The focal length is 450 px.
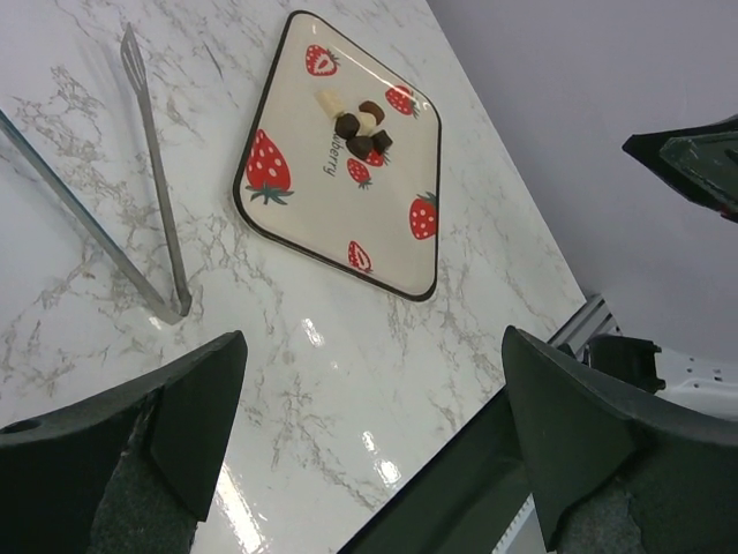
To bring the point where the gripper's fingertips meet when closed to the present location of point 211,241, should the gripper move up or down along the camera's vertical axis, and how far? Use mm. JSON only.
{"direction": "up", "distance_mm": 53}

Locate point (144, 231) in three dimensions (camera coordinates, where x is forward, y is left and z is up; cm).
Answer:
(38.2, 19.6, 4.0)

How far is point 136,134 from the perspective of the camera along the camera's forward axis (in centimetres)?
40.7

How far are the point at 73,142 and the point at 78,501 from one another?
39.5 cm

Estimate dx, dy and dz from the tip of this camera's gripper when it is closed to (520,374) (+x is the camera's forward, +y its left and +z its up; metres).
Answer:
(-0.021, -0.043, -0.009)

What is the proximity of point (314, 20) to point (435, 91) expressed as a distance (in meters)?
0.241

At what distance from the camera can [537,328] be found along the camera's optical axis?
0.694 metres

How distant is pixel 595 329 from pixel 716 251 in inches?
8.83

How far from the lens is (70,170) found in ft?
1.187

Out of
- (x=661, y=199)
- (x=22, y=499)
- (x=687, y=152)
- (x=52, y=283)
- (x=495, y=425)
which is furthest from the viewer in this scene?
(x=661, y=199)

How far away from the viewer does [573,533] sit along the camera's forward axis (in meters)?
0.095

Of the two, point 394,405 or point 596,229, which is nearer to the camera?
point 394,405

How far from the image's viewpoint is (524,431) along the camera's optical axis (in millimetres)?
126

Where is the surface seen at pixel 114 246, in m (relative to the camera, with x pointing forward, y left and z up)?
(0.360, 0.209, 0.026)

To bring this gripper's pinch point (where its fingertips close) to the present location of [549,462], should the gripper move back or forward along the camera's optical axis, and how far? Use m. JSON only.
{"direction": "back", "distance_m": 0.042}

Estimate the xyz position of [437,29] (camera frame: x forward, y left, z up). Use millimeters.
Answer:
(838, -116, 465)

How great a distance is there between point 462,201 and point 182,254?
43.1cm

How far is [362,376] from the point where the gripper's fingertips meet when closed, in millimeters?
328

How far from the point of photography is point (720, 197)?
30.0 cm

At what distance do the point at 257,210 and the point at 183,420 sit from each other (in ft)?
1.221

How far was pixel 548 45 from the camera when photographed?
2.570 ft

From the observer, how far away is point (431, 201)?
0.625 m

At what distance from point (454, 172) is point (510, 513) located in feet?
1.554

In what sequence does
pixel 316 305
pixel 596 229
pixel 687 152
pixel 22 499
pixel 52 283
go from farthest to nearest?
1. pixel 596 229
2. pixel 316 305
3. pixel 52 283
4. pixel 687 152
5. pixel 22 499

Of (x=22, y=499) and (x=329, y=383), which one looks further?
(x=329, y=383)

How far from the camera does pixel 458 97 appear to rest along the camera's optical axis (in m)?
0.793

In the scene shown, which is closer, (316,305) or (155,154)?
(155,154)
